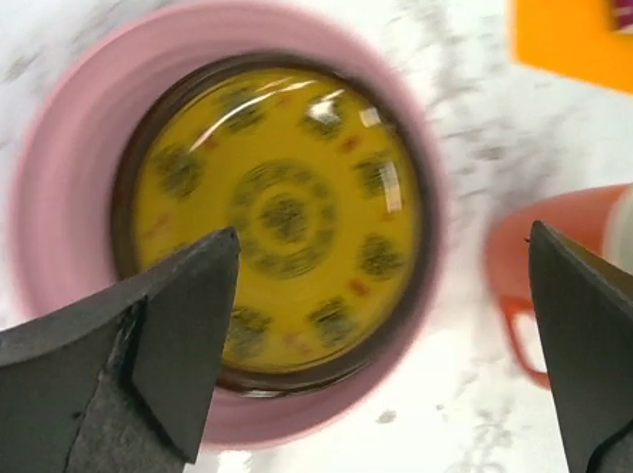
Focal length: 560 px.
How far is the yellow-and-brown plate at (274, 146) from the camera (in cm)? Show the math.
Physical size ≈ 15.5 cm
Edge pixels: (165, 95), (389, 337)
Size in the image = √((389 − 165)² + (337 − 95)²) = 330 px
Distance = focal length × physical size ÷ size in the image = 560 × 15.5 ÷ 330 = 26.3 cm
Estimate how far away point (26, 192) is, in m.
0.209
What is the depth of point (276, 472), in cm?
26.7
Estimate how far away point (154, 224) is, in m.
0.230
